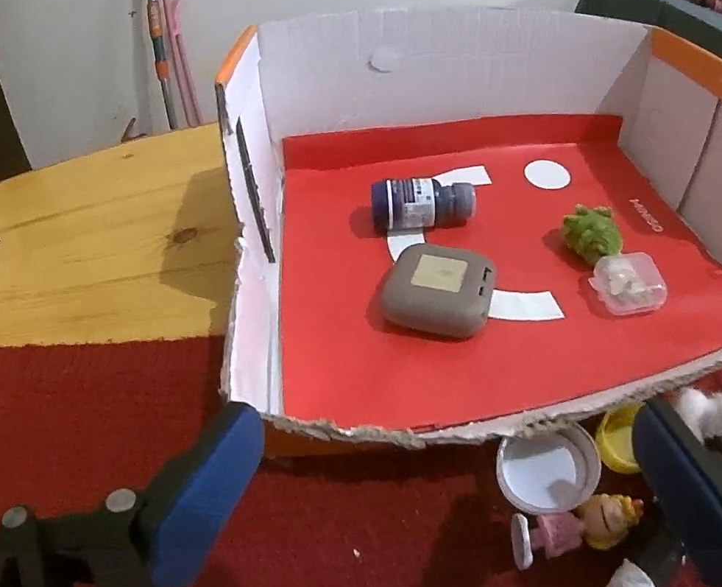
The spot at 252,204 to the spot at 227,350, how far in cm? Roughly 10.0 cm in a straight line.
How distant is the spot at 267,43 from the spot at 685,47 in cm? It comes to 26.9 cm.
Which of the spot at 227,350 and the spot at 685,47 is at the greater distance from the camera? The spot at 685,47 sits farther back.
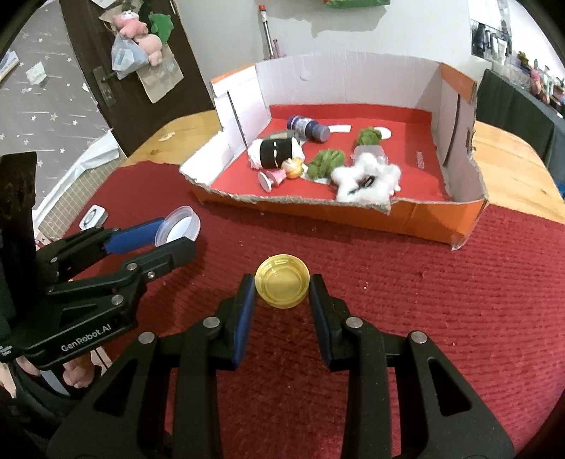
The spot at 404,226 to the spot at 313,193, how far in cm? Roughly 9.2 cm in a straight line.
How distant is the spot at 331,259 from the spot at 288,87 in cm? It comes to 27.3 cm.
Which of the spot at 387,135 and the spot at 313,193 is at the greater distance from the camera? The spot at 387,135 sits farther back.
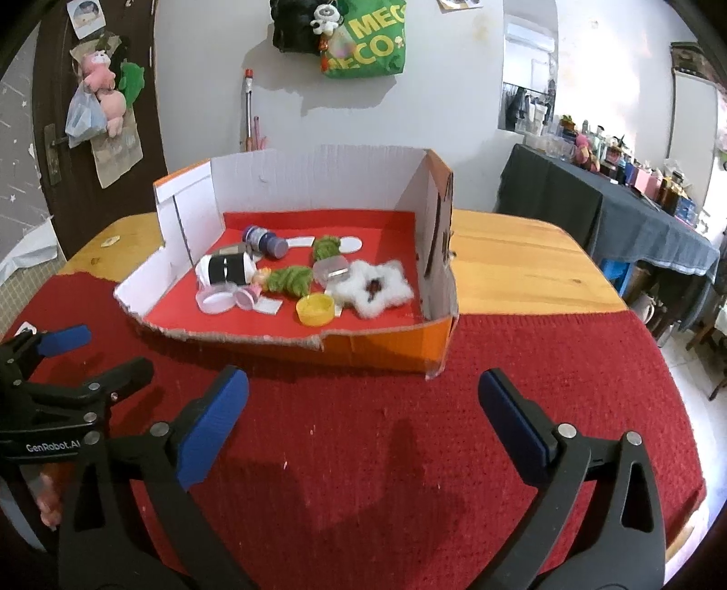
The spot at 518,454 to the spot at 534,233, how far in cm? Roughly 40.1 cm in a straight line.
How distant is the spot at 320,204 from the spot at 331,527 in cm? It comes to 32.2 cm.
Which of the spot at 263,308 and the spot at 475,166 is at the greater distance from the camera? The spot at 475,166 sits farther back.
